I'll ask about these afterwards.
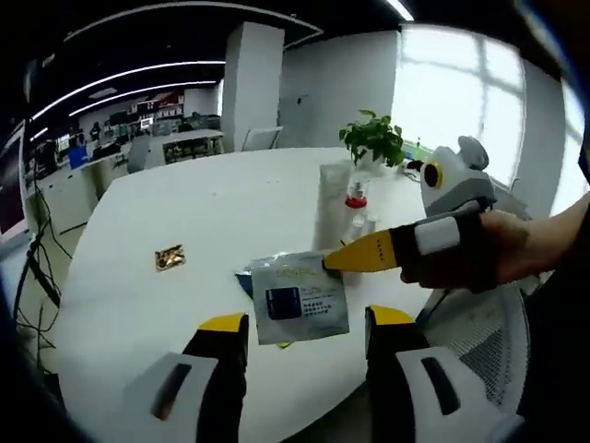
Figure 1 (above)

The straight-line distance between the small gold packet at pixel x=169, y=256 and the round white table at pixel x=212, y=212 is 19 cm.
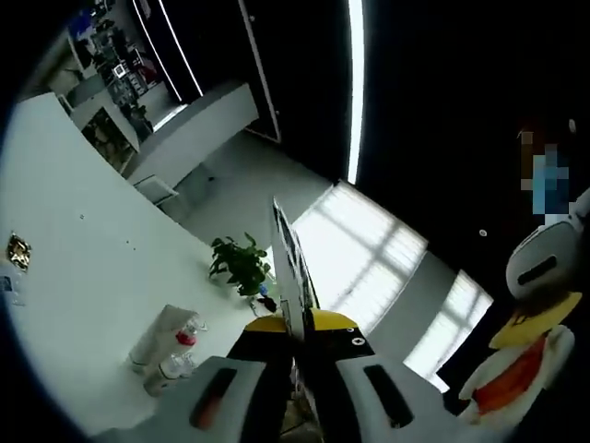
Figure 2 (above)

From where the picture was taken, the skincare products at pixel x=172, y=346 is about 21 cm away.
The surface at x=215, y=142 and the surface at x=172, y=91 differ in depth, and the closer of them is the surface at x=215, y=142.
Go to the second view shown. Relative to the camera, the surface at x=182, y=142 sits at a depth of 234 cm.
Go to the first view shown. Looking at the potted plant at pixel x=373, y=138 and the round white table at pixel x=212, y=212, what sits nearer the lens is the round white table.
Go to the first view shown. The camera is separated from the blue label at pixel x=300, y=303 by 13 cm.
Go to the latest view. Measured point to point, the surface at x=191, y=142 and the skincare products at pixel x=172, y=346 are 303 cm apart.
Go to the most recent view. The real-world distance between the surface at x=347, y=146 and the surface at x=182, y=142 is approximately 246 cm.
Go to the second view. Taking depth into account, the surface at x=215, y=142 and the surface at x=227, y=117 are 47 cm apart.
